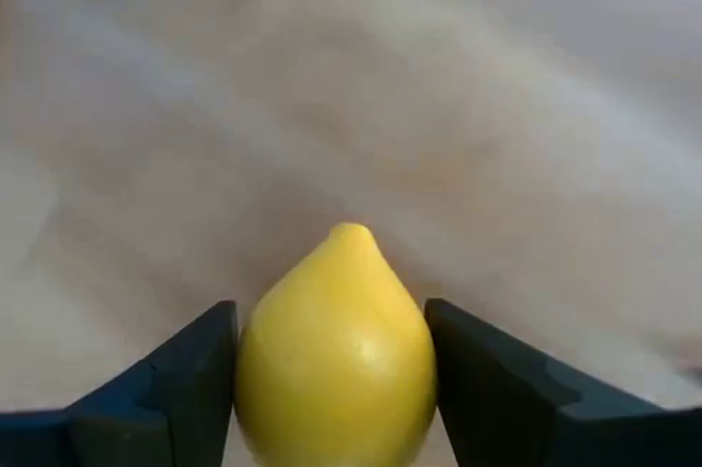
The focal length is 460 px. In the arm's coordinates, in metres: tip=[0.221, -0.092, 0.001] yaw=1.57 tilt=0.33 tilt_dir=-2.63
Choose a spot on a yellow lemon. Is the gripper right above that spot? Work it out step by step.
Yellow lemon: at (335, 346)
Spot straight below the gripper: (337, 320)
Offset right in the image ≈ 0.002 m
Offset up in the image ≈ 0.002 m
Image right, in the arm's axes = (cos(yaw), sin(yaw)) = (cos(1.57), sin(1.57)) = (0.001, 1.000)
Image up, in the arm's axes = (-sin(yaw), cos(yaw)) = (-1.000, 0.001)
Move = offset right × image right + offset up × image up = 0.002 × (0.001, 1.000) + 0.002 × (-1.000, 0.001) = (-0.002, 0.002) m
New position = tip + move = (0.221, -0.092) + (-0.002, 0.002) = (0.219, -0.090) m
Distance to move = √((-0.002)² + 0.002²) = 0.003 m
Lined up (within 0.02 m)? 0.003 < 0.02, so yes
